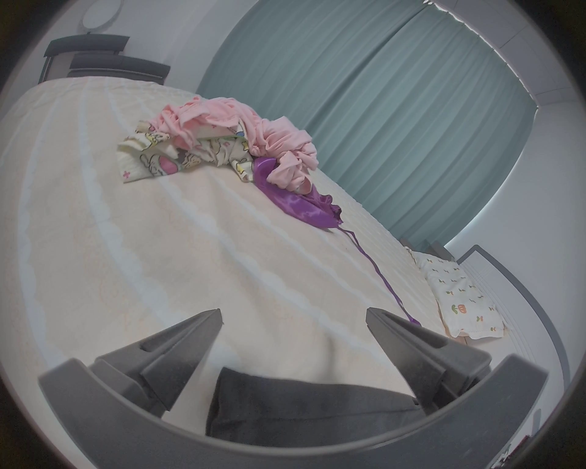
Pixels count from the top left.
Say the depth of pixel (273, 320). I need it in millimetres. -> It's 112 millimetres away.
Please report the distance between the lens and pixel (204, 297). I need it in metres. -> Approximately 0.095 metres.
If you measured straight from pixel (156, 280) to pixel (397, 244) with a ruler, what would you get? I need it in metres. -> It comes to 1.020 metres.
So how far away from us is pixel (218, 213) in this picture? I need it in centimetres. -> Close to 16.0 centimetres.
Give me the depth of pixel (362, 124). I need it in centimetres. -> Roughly 104.6 centimetres.
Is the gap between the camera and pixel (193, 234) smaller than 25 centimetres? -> yes
